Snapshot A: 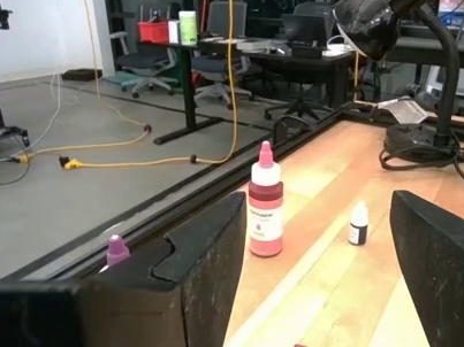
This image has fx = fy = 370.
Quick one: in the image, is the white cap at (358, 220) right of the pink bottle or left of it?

right

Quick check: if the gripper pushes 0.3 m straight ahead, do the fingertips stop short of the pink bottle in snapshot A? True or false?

false

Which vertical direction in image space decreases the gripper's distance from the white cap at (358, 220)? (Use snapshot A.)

down

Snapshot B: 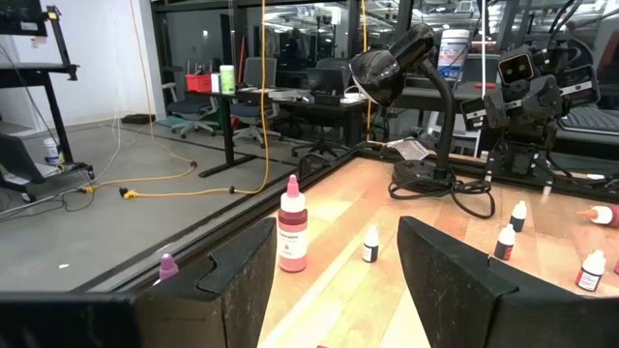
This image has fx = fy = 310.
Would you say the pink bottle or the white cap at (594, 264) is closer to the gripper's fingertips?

the pink bottle

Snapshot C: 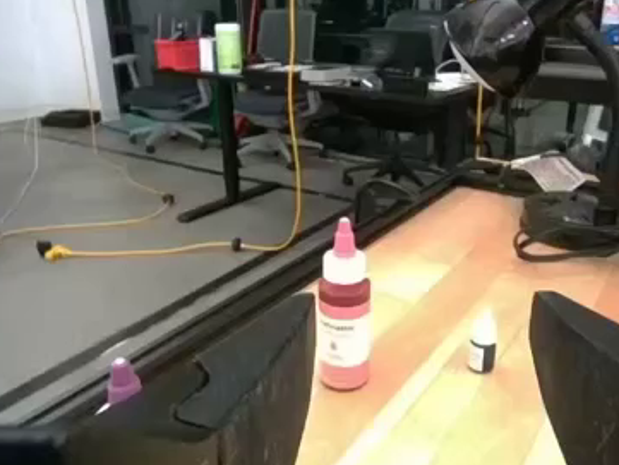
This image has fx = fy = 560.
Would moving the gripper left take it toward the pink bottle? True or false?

true

